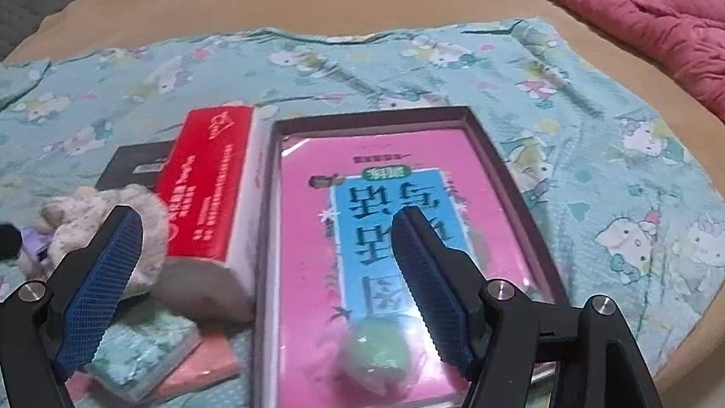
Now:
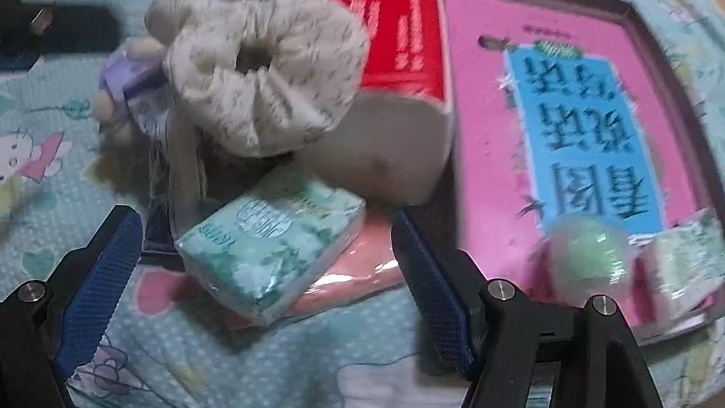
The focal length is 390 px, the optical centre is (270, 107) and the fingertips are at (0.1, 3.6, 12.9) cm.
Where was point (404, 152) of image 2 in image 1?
[217, 291]
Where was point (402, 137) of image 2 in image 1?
[210, 283]
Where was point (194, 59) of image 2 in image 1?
[63, 249]
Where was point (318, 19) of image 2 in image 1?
[140, 213]
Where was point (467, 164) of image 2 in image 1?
[285, 288]
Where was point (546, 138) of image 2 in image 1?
[360, 256]
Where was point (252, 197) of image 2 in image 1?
[121, 323]
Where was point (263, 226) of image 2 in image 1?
[125, 342]
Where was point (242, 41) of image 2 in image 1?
[99, 227]
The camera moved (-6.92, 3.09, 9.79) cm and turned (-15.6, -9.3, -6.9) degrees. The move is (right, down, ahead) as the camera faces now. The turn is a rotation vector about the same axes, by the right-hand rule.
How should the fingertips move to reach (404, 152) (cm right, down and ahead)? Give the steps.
Same point in image 1: (217, 291)
Lens distortion: too large to triangulate
Depth ≈ 17.5 cm
Right of the camera ≈ 6.3 cm
Down from the camera ≈ 2.1 cm
From the fingertips = (right, down, depth) − fingertips = (6.3, 2.1, 17.5) − (0.1, 3.6, 12.9) = (6.2, -1.5, 4.6) cm
Between the fingers? no
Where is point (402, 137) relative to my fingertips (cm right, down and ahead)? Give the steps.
Same point in image 1: (210, 283)
Lens distortion: too large to triangulate
Depth ≈ 16.8 cm
Right of the camera ≈ 5.9 cm
Down from the camera ≈ 1.4 cm
From the fingertips = (right, down, depth) − fingertips = (5.9, 1.4, 16.8) − (0.1, 3.6, 12.9) = (5.8, -2.2, 3.9) cm
Between the fingers? no
